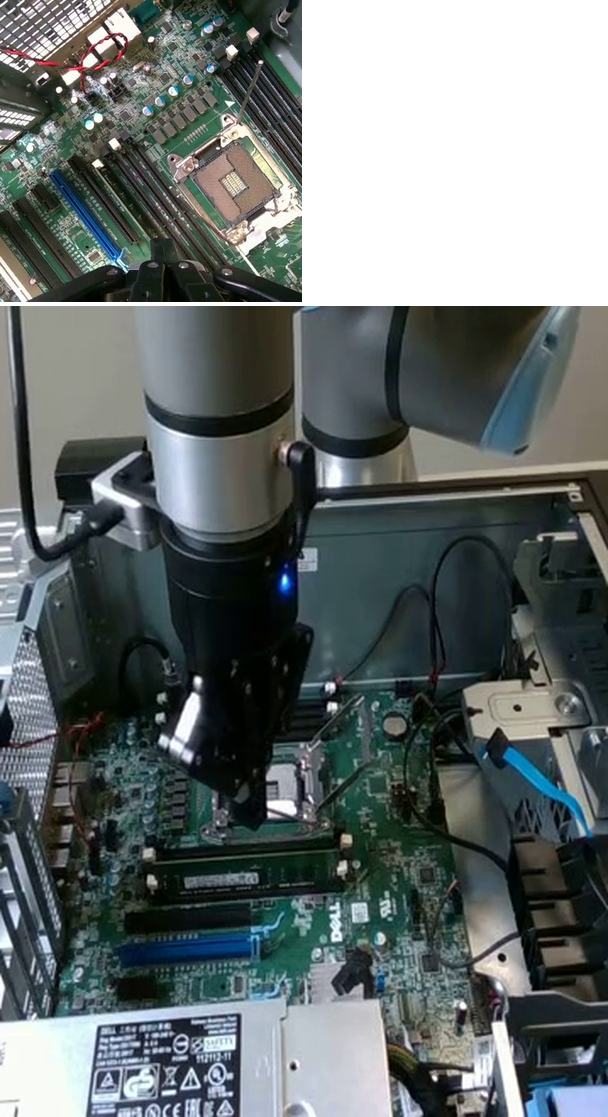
Taking 500 mm as the threshold, is the socket seen at <233, 181> beyond it from the camera?
no

Taking 400 mm as the threshold, is pixel <78, 153> beyond it from the camera?
no

Taking 100 mm as the threshold, is pixel <135, 140> beyond it from the camera?
yes

